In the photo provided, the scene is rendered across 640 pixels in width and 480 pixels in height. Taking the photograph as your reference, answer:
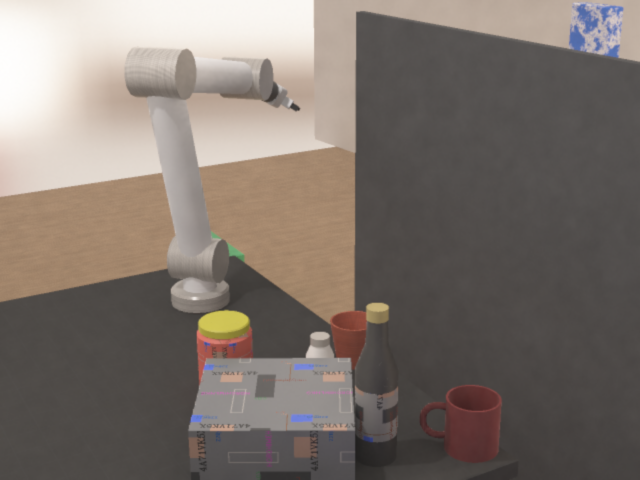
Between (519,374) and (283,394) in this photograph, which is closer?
(283,394)

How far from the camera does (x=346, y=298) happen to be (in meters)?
4.198

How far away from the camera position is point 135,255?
15.469ft

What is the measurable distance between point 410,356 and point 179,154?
2.569 feet

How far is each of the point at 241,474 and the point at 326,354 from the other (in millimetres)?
270

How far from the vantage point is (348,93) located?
21.188 ft

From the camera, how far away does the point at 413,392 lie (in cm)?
155.1

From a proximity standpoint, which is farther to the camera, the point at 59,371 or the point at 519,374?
the point at 519,374

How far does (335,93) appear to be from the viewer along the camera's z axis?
21.593 ft

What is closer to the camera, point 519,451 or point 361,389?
point 361,389

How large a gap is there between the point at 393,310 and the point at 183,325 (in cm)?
59.2

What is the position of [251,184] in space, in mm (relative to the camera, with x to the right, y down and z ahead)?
(-415, -337, 5846)

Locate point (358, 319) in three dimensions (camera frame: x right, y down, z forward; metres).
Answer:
(0.066, 0.137, 1.662)

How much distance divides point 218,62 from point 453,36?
45.0 cm

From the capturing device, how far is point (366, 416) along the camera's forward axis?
1328 mm

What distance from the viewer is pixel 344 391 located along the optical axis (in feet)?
4.486

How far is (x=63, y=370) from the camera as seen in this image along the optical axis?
5.351ft

